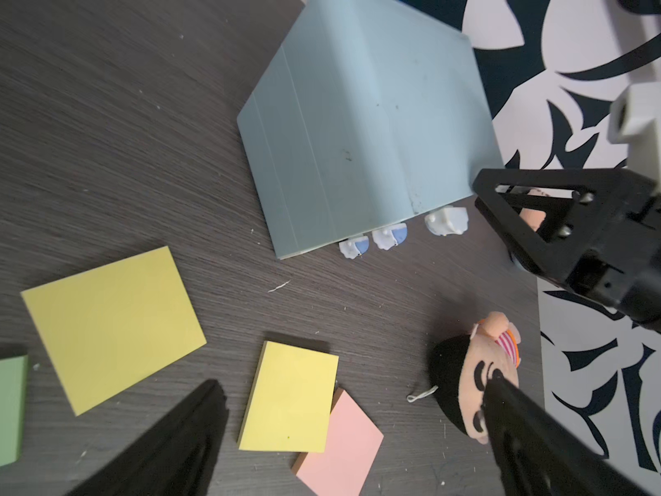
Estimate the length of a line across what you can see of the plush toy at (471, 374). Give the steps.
Real size ≈ 15.7 cm
Edge pixels: (448, 418), (504, 314)
Size in the image = √((504 − 448)² + (418 − 314)²) = 118 px
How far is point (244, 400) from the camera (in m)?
0.23
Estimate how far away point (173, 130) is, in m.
0.23
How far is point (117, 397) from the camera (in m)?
0.19
